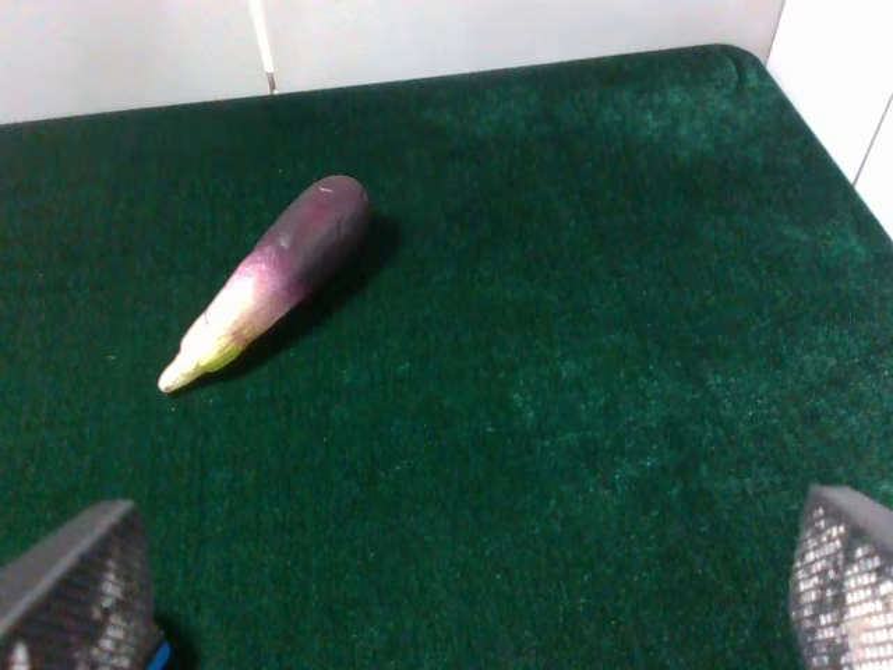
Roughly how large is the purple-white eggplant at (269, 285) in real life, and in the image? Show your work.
Actual size ~ 16.5 cm
Endpoints: (175, 390), (360, 185)
Apparent size = sqrt((360 - 175)**2 + (390 - 185)**2) = 276 px
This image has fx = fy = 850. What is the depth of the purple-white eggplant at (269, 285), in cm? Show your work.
Distance = focal length * actual size / apparent size = 850 * 16.5 / 276 = 50.8 cm
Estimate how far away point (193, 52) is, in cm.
64.8
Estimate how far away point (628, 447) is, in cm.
45.0
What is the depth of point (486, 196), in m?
0.58
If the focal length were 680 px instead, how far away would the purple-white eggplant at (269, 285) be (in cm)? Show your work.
Distance = focal length * actual size / apparent size = 680 * 16.5 / 276 = 40.7 cm
